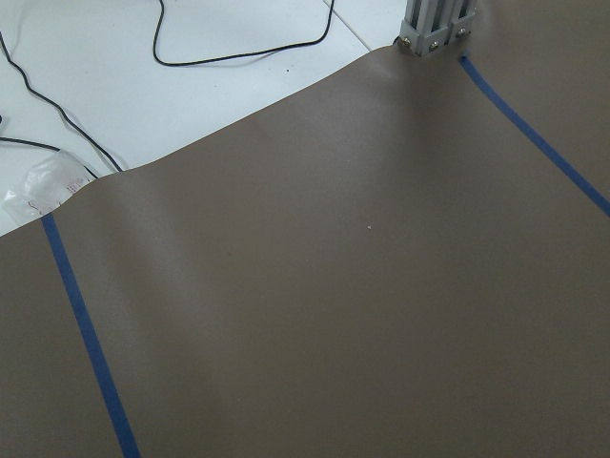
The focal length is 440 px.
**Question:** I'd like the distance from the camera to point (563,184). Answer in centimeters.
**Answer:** 36.7

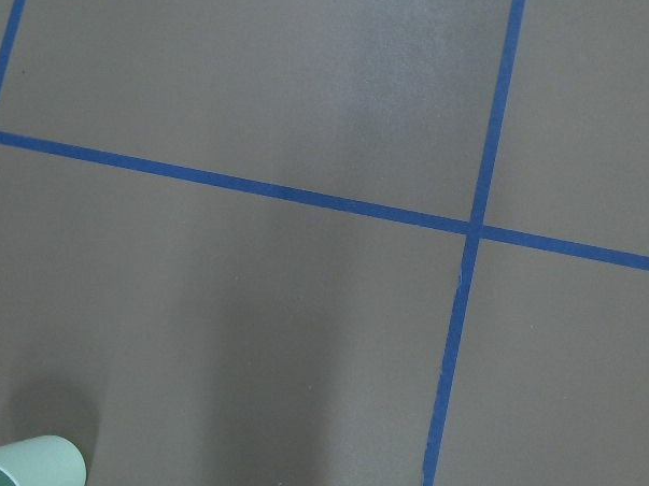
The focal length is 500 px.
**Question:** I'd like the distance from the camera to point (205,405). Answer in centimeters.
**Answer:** 37.4

